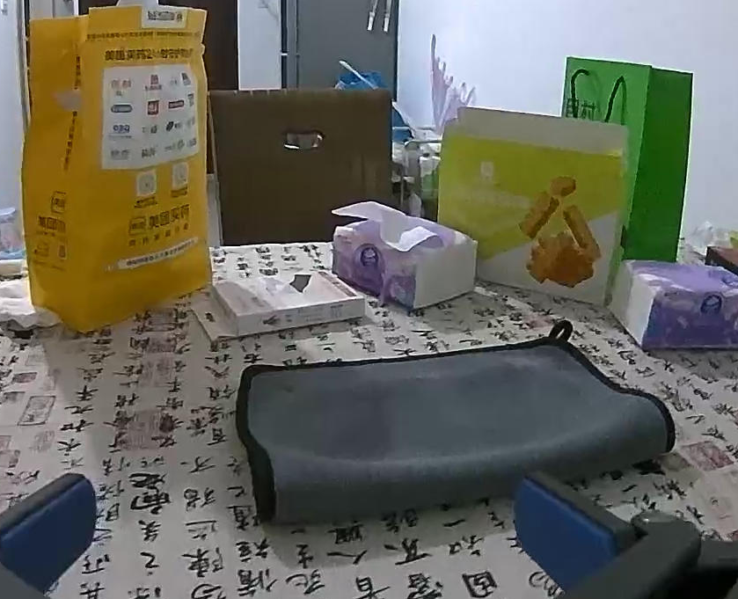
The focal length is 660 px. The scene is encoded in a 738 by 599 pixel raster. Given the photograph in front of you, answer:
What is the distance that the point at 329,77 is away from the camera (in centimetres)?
317.7

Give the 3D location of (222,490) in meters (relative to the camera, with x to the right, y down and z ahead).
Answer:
(-0.092, 0.121, 0.399)

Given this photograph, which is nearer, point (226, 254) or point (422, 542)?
point (422, 542)

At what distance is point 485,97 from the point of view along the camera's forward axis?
7.194ft

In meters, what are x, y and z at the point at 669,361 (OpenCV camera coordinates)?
(0.290, 0.058, 0.585)

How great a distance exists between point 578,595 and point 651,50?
4.705 feet

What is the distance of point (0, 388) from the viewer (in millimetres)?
493

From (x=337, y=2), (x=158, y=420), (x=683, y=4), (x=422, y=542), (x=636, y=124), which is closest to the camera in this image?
(x=422, y=542)

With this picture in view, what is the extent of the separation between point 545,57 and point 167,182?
1446 mm

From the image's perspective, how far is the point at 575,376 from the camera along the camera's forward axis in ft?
1.720

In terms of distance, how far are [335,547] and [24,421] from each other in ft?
0.875

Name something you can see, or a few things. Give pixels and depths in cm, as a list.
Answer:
- yellow-green box [540, 208]: 70.7 cm
- green bag [646, 146]: 71.1 cm
- yellow bag [118, 172]: 55.9 cm
- flat white box [285, 304]: 62.9 cm
- calligraphy-print cloth [153, 436]: 44.7 cm

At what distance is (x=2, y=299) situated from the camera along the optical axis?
0.635 m

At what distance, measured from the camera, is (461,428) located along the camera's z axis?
17.46 inches

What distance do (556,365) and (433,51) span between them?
2403mm

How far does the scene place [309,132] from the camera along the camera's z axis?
1384 millimetres

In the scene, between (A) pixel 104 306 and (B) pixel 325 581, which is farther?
(A) pixel 104 306

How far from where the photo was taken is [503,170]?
713 mm
